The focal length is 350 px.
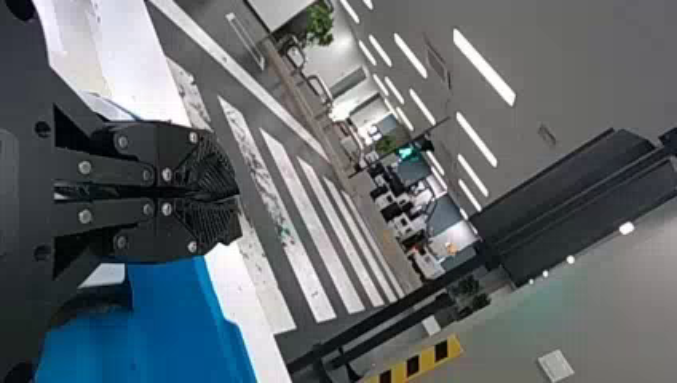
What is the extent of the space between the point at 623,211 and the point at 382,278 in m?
4.15

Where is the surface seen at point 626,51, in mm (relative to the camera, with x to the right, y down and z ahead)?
(1881, -920, 2288)

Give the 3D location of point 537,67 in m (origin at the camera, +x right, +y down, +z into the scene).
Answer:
(1.867, -1.181, 3.324)

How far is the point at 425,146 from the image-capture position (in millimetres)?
7091

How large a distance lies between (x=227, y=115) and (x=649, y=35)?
10.284 feet

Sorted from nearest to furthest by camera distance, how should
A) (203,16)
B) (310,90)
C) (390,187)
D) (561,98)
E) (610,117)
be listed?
(610,117) < (561,98) < (203,16) < (310,90) < (390,187)

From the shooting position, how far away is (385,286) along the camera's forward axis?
5.11 metres

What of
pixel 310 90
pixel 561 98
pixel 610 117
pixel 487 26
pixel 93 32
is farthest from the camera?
pixel 310 90

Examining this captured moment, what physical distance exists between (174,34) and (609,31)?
3.49m

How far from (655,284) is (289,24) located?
8.52 meters

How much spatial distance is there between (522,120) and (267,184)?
3213 mm

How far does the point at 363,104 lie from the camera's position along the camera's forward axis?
7.73 metres

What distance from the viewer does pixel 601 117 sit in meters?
2.90

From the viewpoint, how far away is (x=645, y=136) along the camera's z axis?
256.2 cm

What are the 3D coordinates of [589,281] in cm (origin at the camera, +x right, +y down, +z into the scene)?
(130.6, 48.8, 182.4)

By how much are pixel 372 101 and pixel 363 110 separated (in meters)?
0.30

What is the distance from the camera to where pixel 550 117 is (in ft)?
11.96

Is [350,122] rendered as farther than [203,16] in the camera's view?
Yes

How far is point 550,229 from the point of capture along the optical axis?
4.341 feet

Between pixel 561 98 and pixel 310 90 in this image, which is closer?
pixel 561 98

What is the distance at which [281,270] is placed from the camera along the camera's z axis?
2.39m

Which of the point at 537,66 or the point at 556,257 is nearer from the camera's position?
the point at 556,257

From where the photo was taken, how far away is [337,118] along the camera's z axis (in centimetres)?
771.9
